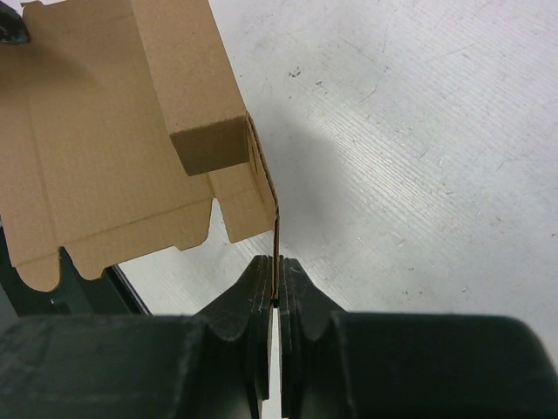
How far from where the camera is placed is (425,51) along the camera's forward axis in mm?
276

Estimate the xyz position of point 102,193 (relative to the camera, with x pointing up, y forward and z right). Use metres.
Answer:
(0.008, 0.174, -0.089)

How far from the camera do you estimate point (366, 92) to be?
0.289 metres

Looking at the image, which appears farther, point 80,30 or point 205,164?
point 80,30

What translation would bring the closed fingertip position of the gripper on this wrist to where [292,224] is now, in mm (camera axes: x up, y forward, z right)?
(4, 149, 16)

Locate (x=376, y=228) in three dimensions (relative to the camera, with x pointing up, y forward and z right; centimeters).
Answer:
(-1.6, 27.3, 7.9)

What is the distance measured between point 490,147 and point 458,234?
0.069 metres

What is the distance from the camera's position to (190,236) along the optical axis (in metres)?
0.171

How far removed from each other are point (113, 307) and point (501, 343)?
38.6 centimetres

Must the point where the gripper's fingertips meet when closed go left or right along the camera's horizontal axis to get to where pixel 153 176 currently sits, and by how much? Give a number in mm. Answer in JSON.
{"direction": "left", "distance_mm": 61}

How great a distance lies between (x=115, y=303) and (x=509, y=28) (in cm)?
42.7

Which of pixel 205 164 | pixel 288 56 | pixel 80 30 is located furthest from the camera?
pixel 288 56

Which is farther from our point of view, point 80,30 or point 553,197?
point 553,197

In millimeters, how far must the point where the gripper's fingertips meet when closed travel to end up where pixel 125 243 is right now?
74

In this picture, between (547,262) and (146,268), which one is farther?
(146,268)

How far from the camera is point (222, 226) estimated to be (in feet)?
1.060

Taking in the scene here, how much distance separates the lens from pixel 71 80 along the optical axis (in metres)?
0.186

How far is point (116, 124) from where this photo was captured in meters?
0.181

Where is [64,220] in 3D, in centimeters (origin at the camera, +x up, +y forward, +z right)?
(-0.6, 17.1, -10.7)

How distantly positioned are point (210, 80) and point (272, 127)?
0.218 meters

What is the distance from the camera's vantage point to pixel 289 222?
30.0 centimetres

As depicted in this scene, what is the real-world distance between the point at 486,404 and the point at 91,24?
0.238 m

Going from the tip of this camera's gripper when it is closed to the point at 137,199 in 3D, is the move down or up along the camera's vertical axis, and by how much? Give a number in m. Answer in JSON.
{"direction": "up", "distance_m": 0.023}

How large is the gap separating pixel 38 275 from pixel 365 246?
0.216 m

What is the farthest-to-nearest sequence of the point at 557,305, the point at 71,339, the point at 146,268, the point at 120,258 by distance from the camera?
the point at 146,268
the point at 557,305
the point at 120,258
the point at 71,339

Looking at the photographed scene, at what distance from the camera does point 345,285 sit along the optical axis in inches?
10.89

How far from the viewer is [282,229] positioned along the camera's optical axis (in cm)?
30.1
